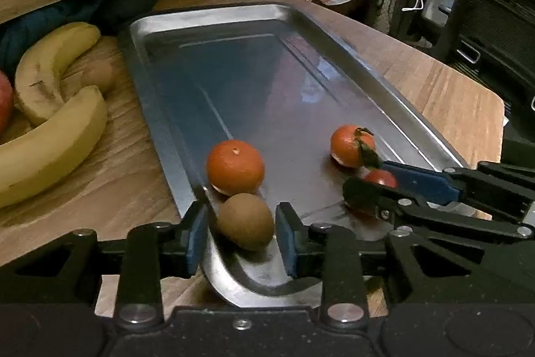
(1) is the small brown kiwi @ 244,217 more than 1cm across
(Y/N)
Solution: Y.
(2) To reach the metal tray @ 255,74 in this image, which way should the small brown kiwi go vertically?
Solution: up
(3) Destination is the metal tray @ 255,74. Moving the small brown kiwi there: closer to the camera or farther from the camera?
Solution: farther
